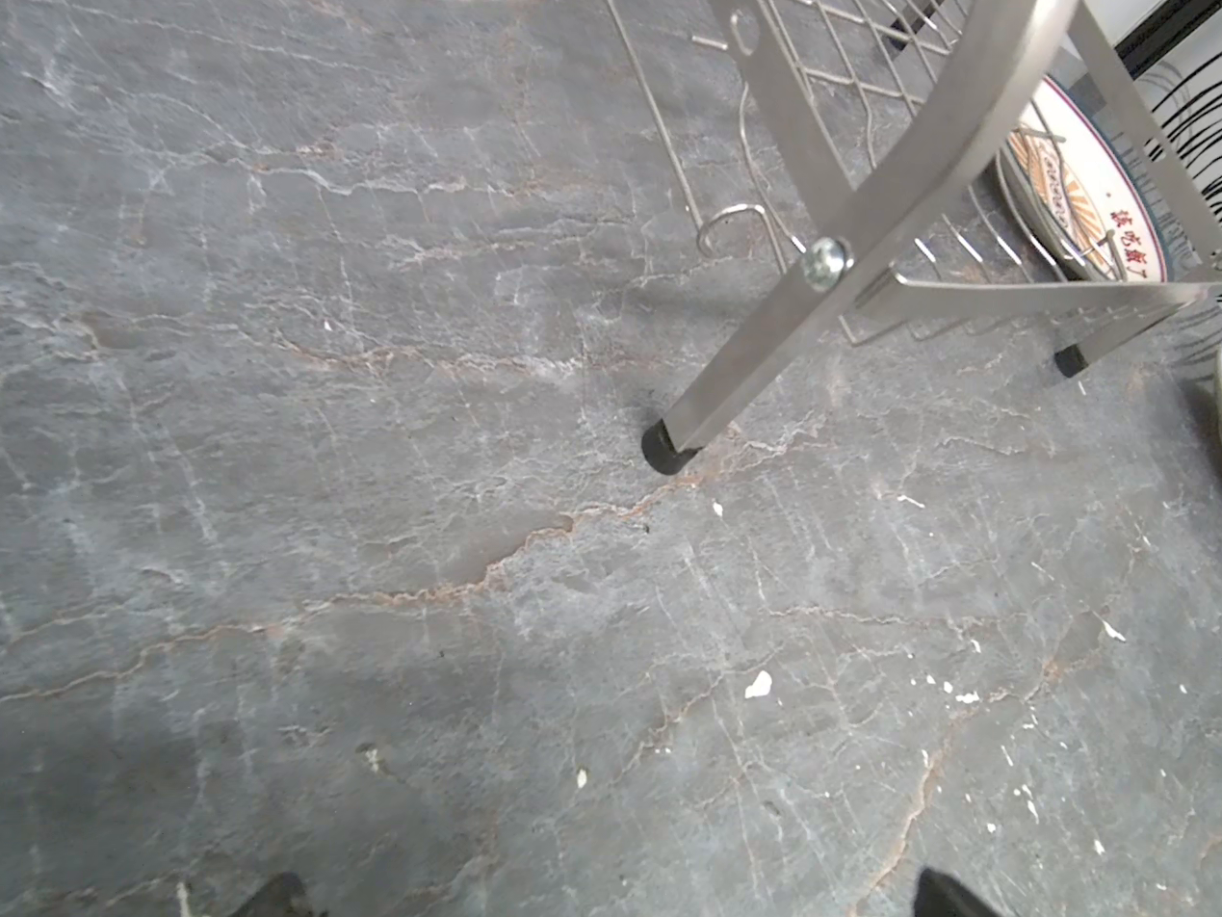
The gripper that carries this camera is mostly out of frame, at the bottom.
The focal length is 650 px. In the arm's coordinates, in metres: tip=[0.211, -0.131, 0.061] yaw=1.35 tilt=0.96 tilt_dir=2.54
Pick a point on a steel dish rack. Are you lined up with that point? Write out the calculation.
Steel dish rack: pixel (972, 15)
Going straight down, the gripper lands at: (485, 881)
Gap right in the image: about 0.033 m
Gap up in the image: about 0.120 m
Image right, in the arm's axes = (cos(yaw), sin(yaw)) = (cos(1.35), sin(1.35)) = (0.219, 0.976)
Image up, in the arm's axes = (-sin(yaw), cos(yaw)) = (-0.976, 0.219)
Move = gap right * image right + gap up * image up = 0.033 * (0.219, 0.976) + 0.120 * (-0.976, 0.219) = (-0.110, 0.058) m
Goal = tip + move = (0.211, -0.131) + (-0.110, 0.058) = (0.101, -0.073) m
Length of the move = sqrt((-0.110)^2 + 0.058^2) = 0.124 m
Lined up (within 0.02 m)? 0.124 >= 0.02, so no
